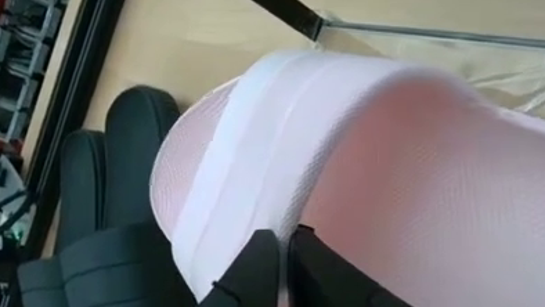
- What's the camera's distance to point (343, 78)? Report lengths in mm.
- 120 mm
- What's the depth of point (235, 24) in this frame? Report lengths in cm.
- 32.2 cm
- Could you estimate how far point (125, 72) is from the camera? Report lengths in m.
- 0.430 m
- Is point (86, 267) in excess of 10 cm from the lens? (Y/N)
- Y
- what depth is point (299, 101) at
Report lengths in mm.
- 124 mm
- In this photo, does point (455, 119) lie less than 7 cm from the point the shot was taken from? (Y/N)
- N
